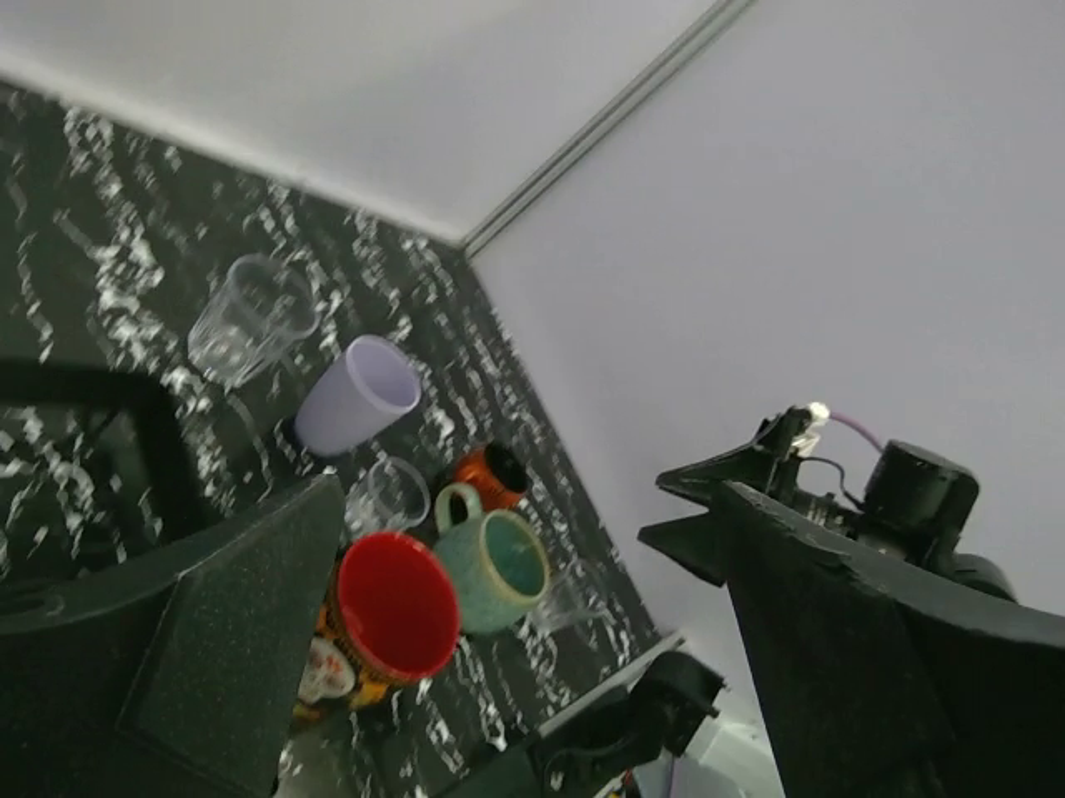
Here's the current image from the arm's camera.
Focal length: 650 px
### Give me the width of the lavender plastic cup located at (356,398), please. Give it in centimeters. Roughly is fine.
Approximately 7cm.

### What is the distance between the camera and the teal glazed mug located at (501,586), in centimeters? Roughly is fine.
Approximately 57cm.

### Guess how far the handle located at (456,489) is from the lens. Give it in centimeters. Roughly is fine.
Approximately 64cm.

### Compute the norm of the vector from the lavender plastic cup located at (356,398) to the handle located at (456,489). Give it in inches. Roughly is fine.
Approximately 6in.

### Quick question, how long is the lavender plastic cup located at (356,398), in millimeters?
Approximately 124mm.

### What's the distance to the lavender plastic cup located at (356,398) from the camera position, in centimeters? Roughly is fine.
Approximately 55cm.

